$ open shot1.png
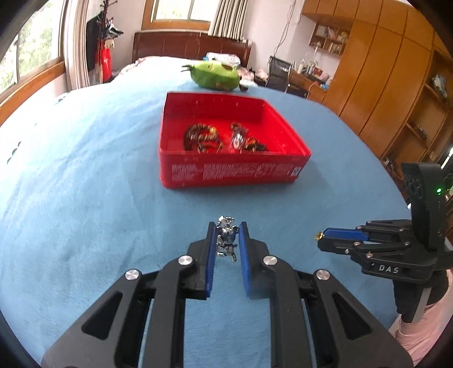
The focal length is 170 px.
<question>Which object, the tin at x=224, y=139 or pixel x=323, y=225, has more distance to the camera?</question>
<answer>The tin at x=224, y=139.</answer>
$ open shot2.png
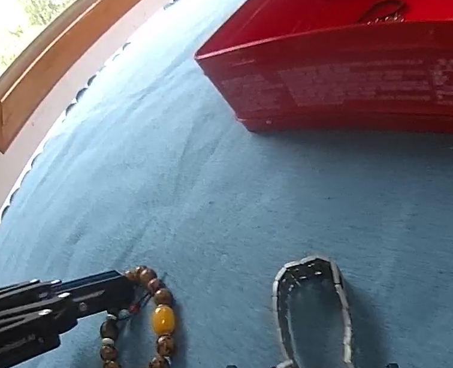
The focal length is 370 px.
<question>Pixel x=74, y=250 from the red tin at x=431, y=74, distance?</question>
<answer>30.5 cm.</answer>
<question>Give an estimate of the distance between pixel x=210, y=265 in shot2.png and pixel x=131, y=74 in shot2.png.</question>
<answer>43.4 cm.</answer>
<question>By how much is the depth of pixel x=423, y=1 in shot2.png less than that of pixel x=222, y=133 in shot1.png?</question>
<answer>11.2 cm.</answer>
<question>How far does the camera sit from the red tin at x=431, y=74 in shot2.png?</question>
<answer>14.7 cm.</answer>
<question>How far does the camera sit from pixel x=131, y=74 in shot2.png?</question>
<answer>55.0 cm.</answer>
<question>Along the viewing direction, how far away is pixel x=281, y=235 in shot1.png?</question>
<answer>24.2 cm.</answer>
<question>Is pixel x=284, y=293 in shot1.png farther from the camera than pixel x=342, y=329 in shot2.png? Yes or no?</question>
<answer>No.</answer>
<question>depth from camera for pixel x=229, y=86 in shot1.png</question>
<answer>54.8 cm.</answer>
